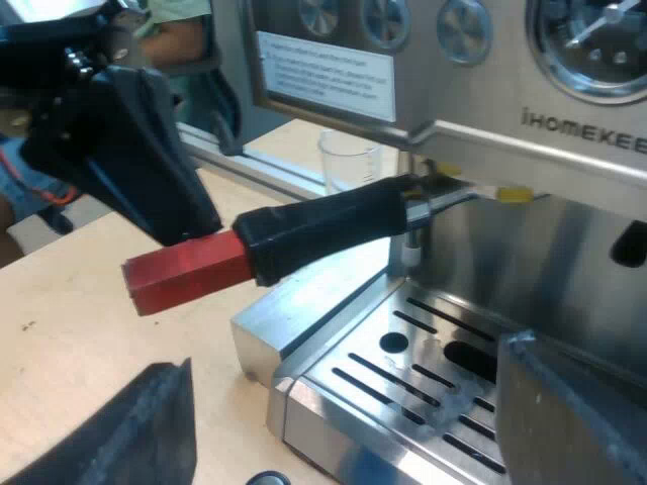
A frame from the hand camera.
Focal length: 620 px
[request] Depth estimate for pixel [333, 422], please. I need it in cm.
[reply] around 35.2 cm
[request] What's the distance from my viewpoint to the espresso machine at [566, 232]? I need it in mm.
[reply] around 341 mm
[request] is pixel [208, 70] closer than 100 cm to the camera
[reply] nope
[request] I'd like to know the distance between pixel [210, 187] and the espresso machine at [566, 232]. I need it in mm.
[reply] around 442 mm
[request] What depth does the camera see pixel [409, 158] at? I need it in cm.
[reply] around 37.3 cm
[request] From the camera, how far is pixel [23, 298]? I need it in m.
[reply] around 0.556 m
